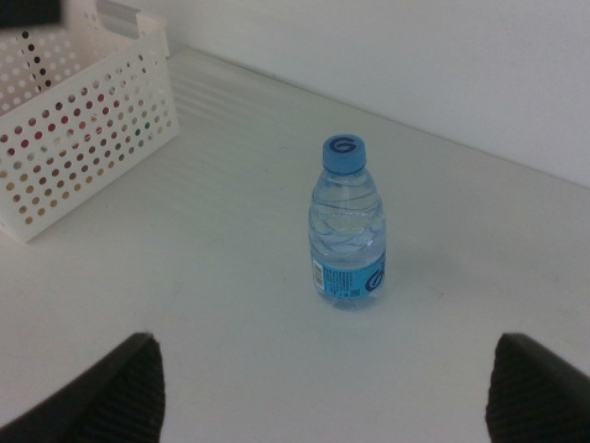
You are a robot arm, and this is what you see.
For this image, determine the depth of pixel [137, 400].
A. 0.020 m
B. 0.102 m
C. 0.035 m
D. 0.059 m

B

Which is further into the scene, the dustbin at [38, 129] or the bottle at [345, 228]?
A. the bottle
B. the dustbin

B

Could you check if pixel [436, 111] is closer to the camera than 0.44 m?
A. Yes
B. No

B

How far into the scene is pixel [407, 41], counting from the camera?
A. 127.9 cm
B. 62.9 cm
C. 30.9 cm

B

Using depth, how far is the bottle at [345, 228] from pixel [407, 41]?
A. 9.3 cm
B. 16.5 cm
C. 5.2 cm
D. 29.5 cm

D

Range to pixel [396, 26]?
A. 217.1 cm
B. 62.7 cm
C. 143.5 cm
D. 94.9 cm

B

